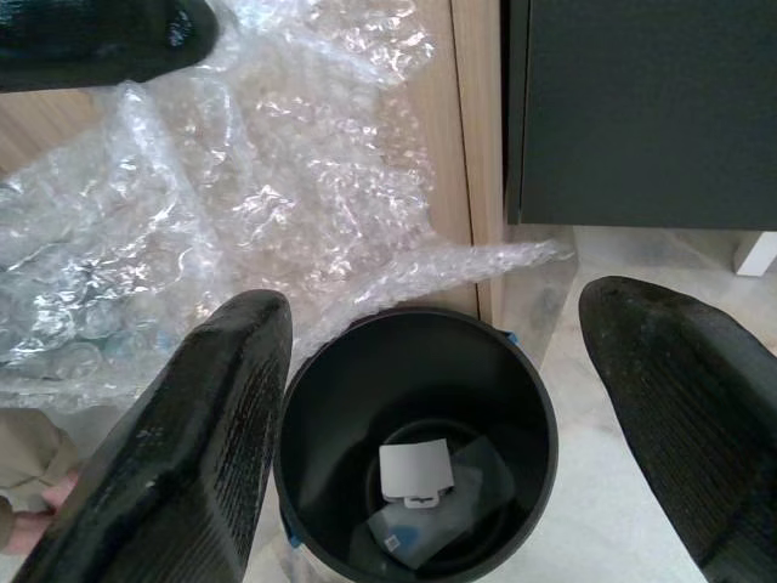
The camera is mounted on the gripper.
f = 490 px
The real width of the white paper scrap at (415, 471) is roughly one hundred two millimetres.
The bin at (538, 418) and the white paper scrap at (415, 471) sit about two hundred sixty-nine millimetres from each other.
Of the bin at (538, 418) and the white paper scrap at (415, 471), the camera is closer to the bin.
